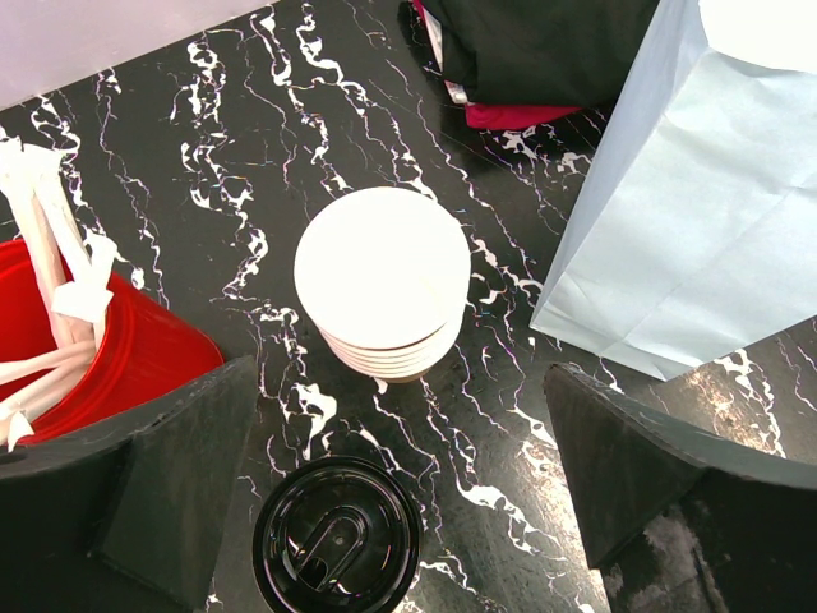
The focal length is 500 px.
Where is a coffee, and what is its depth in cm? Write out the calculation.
Position in the image: (335, 534)
Edges: (254, 534), (419, 534)
Size in pixels = 419 - 254 = 165 px
Actual size ~ 9.0 cm
Depth = focal length * actual size / size in pixels = 500 * 9.0 / 165 = 27.3 cm
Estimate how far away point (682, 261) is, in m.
0.237
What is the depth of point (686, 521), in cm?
7.7
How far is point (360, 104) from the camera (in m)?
0.476
